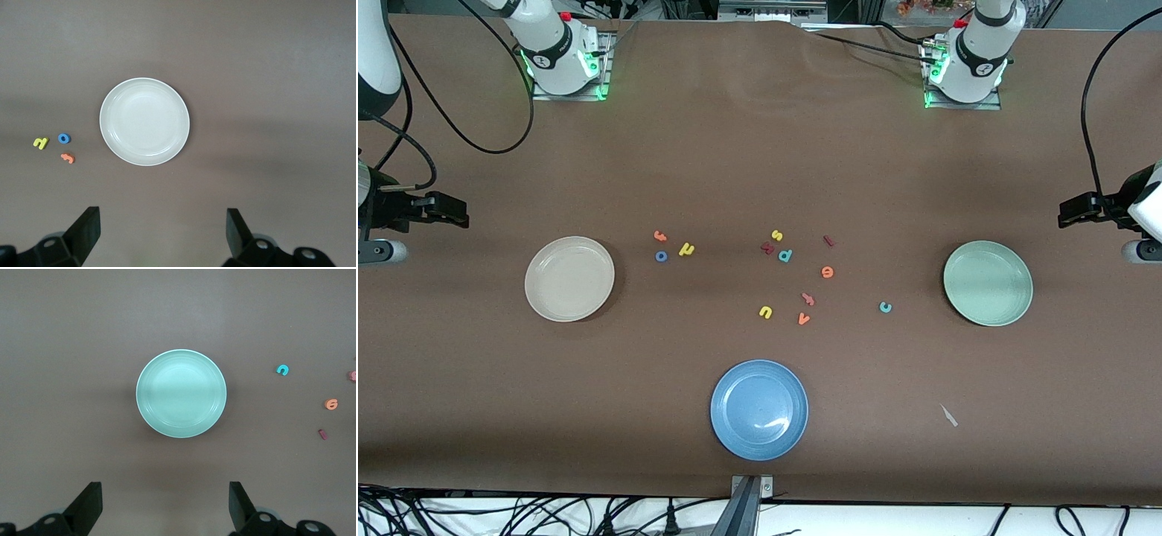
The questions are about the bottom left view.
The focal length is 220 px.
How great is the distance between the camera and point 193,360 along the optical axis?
467 mm

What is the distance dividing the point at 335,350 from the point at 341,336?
3.1 cm

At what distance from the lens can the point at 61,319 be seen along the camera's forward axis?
453 millimetres

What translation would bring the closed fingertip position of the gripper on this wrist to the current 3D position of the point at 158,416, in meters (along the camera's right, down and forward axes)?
(-0.039, -0.037, 0.334)

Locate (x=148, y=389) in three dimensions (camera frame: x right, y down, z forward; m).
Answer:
(-0.069, -0.033, 0.483)

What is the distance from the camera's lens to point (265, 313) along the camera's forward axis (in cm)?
45.3

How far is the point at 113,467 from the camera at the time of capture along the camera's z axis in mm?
541

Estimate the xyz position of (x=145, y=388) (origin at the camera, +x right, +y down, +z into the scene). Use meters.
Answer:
(-0.076, -0.037, 0.478)

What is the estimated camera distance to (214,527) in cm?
58.8

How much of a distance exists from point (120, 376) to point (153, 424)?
13.3cm

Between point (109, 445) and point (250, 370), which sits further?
point (109, 445)

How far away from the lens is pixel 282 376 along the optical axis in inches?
19.13

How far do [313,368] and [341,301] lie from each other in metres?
0.143

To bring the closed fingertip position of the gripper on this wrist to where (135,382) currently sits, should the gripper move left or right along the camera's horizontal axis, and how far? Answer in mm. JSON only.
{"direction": "left", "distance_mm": 89}

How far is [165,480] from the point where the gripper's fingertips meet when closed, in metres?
0.409

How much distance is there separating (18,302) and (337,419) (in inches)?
29.77

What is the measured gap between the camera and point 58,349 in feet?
1.537

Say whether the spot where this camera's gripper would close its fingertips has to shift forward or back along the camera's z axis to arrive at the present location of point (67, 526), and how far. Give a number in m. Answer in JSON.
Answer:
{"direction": "back", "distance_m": 0.063}

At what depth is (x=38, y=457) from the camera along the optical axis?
1.748 ft

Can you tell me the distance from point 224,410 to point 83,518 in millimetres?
418

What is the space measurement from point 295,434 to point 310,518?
25.7cm

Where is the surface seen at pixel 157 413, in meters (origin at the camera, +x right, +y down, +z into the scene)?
(-0.052, 0.019, 0.498)

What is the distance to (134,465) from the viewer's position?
1.770 ft

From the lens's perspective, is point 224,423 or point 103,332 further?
point 224,423
